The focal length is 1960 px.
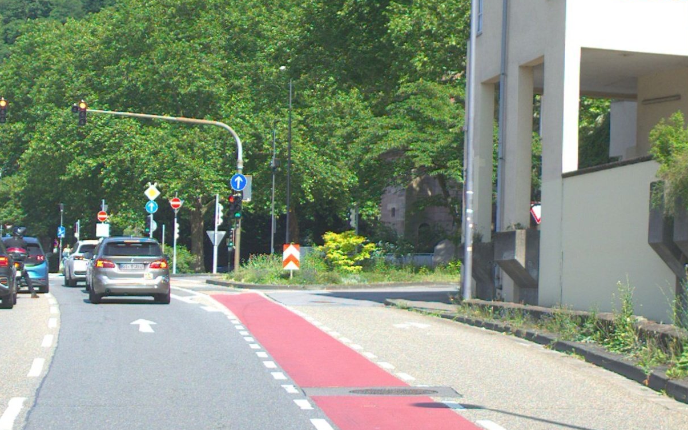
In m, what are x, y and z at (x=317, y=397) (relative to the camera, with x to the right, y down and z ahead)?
(-0.26, 1.73, 18.60)

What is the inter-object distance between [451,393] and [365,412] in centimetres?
259

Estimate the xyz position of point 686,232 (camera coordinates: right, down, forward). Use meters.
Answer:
(5.55, 0.28, 31.88)

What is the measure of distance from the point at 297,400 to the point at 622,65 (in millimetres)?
26537

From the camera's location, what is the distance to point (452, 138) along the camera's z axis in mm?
64096

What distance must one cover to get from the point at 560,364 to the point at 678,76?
2185 centimetres

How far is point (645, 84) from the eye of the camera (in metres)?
47.1

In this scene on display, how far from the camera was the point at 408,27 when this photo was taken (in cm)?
7665

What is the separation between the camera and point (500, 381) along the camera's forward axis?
20.9 metres

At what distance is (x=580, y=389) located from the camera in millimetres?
19958

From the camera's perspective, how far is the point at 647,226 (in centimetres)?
3510

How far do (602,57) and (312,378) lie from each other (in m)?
22.5

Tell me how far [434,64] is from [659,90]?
1217 inches

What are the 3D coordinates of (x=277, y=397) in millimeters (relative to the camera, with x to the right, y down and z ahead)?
(-624, 1693, 18273)

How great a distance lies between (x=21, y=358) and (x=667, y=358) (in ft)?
25.7

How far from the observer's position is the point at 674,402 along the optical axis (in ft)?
61.6

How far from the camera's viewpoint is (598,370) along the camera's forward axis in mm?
23121

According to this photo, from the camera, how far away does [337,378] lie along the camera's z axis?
21.1 m
